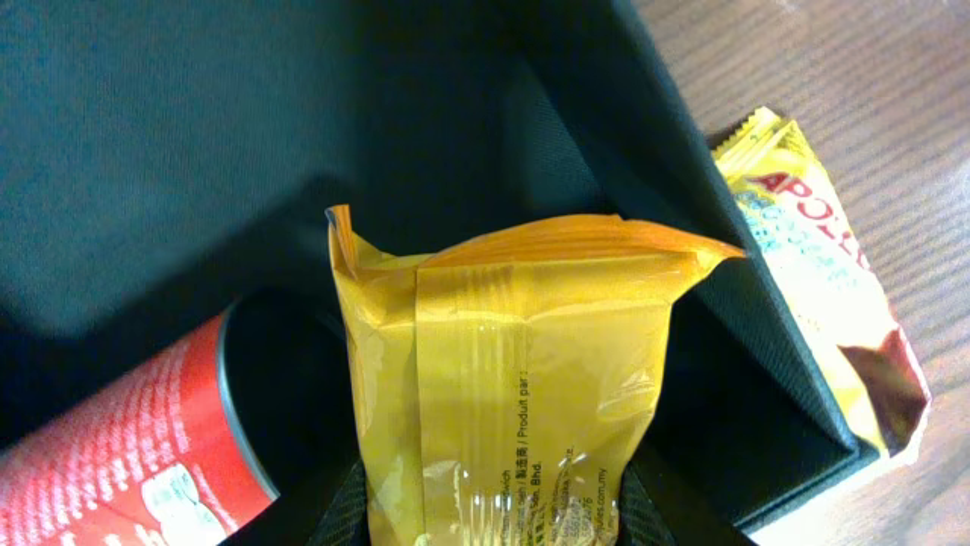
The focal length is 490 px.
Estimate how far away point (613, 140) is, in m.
0.104
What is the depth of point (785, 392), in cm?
9.0
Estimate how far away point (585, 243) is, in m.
0.075
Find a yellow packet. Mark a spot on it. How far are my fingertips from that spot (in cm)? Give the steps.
Where the fingertips would meet: at (483, 448), depth ≈ 9.5 cm
Yellow packet: at (769, 166), depth ≈ 13.6 cm
Forward = object depth − fingertip depth = 13.6 − 9.5 = 4.1 cm
Right of the fingertips ≈ 7.9 cm
Down from the fingertips ≈ -6.4 cm
Distance = √(forward² + right² + down²) = √(4.1² + 7.9² + (-6.4)²) = 11.0 cm
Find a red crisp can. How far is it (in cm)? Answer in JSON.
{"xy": [173, 455], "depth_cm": 9.4}
